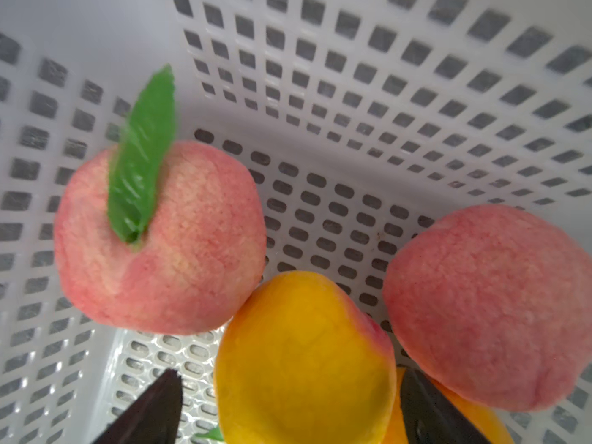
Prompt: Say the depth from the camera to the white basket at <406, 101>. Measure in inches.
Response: Approximately 3.9 inches.

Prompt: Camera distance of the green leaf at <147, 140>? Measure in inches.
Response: Approximately 3.2 inches.

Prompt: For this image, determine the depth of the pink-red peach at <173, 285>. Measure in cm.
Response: Approximately 8.5 centimeters.

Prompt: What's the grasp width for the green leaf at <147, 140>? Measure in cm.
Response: Approximately 1.3 centimeters.

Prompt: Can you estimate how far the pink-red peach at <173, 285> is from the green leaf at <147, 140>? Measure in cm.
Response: Approximately 4.1 centimeters.

